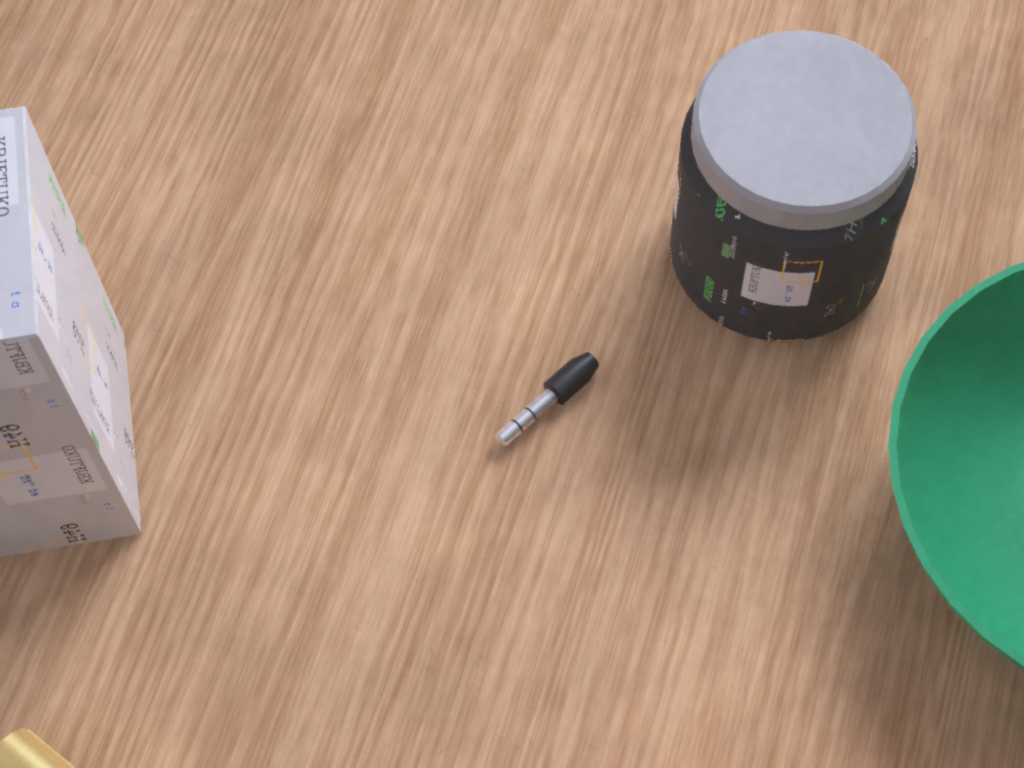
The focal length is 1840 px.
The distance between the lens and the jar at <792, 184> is 67 centimeters.
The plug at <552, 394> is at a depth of 73 centimeters.
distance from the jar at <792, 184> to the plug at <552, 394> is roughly 13 centimeters
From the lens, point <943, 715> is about 67 centimeters away.
